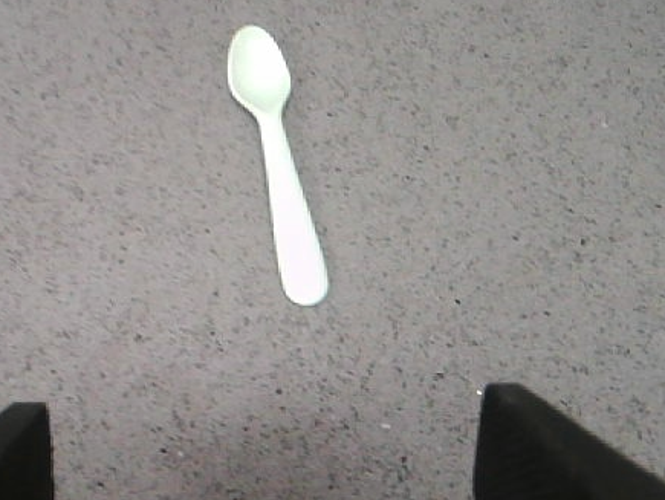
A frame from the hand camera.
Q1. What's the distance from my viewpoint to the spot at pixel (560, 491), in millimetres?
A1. 95 millimetres

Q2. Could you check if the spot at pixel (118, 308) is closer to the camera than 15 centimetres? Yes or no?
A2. No

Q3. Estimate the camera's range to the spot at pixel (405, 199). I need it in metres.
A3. 0.383 metres

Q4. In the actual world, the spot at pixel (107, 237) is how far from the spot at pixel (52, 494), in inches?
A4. 9.8 inches

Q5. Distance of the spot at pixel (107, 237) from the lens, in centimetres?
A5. 35.3 centimetres

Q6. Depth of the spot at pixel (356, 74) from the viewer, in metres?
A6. 0.413 metres

